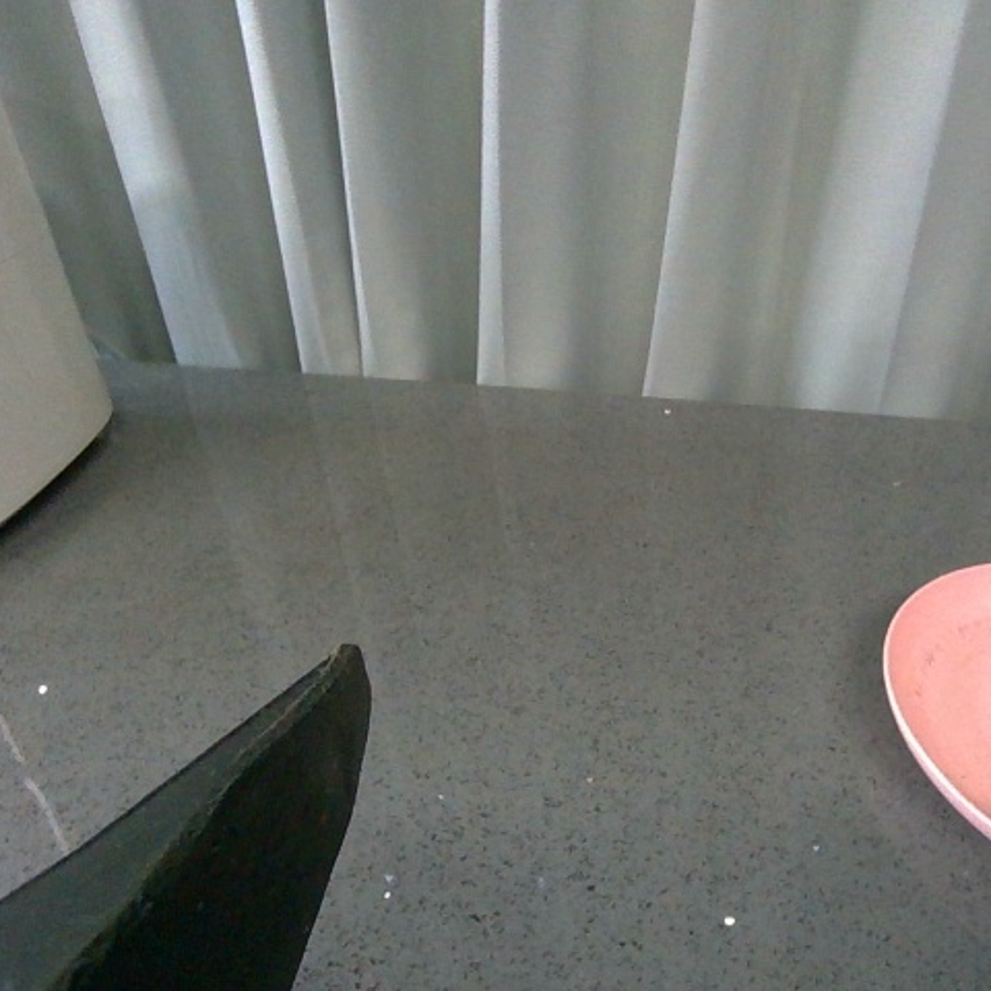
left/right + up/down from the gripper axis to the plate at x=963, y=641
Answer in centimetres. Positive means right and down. 18.3, 22.1
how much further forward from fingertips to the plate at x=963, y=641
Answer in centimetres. 27.8
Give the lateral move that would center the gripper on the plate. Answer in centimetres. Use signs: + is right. 18.3
